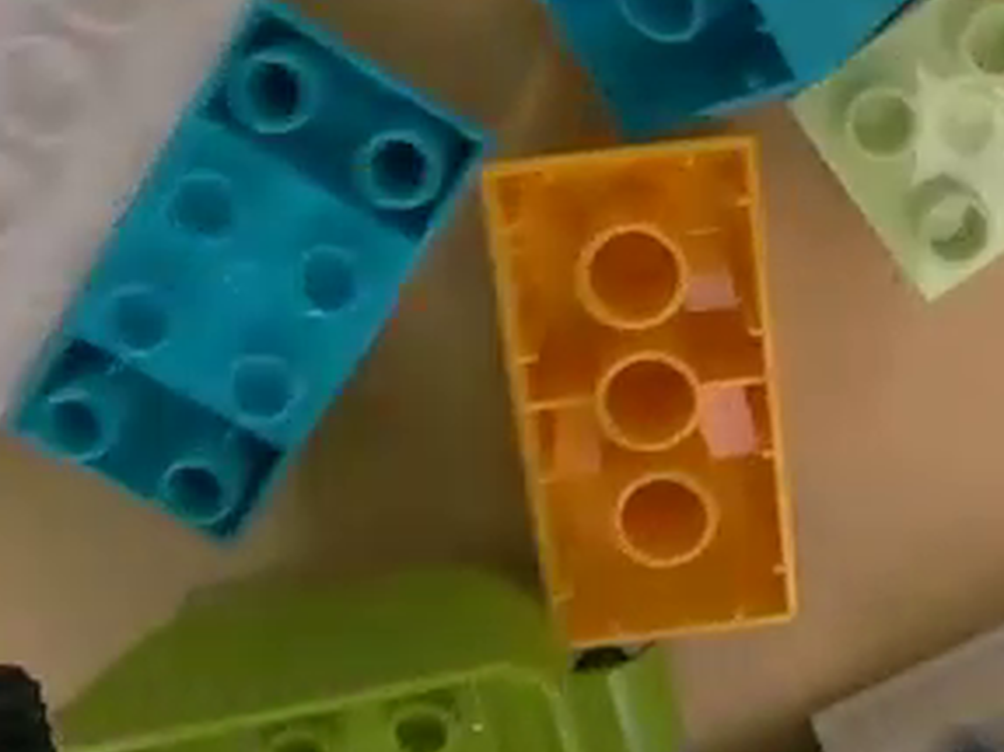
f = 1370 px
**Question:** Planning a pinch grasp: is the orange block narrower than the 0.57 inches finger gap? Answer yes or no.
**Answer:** No.

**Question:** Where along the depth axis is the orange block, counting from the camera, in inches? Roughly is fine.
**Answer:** 7 inches.

